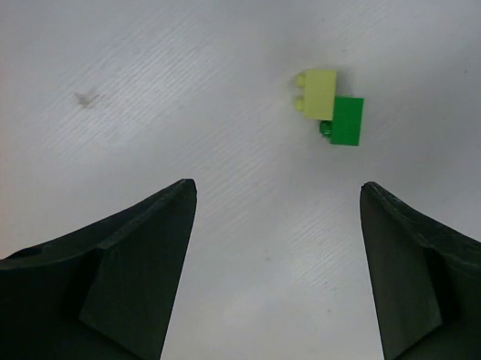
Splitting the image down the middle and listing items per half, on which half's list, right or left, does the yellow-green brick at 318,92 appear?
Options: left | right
right
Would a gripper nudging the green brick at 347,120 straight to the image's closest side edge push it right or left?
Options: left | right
right
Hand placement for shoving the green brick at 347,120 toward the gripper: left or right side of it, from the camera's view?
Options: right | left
right
